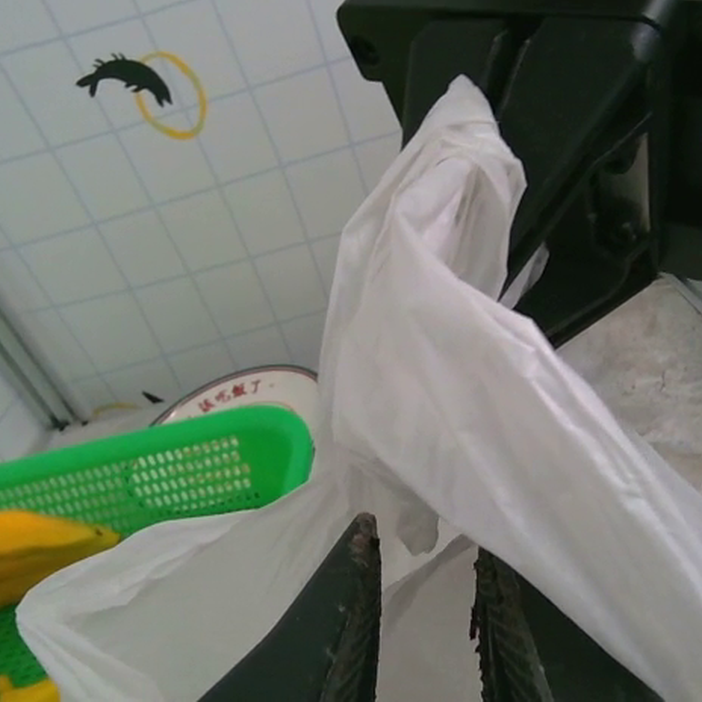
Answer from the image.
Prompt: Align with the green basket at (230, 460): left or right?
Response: Left.

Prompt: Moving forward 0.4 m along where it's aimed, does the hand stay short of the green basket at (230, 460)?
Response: Nope.

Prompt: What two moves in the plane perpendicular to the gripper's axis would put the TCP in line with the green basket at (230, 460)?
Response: 146 mm to the left; 211 mm down.

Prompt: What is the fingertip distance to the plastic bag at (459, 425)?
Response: Approximately 30 mm.

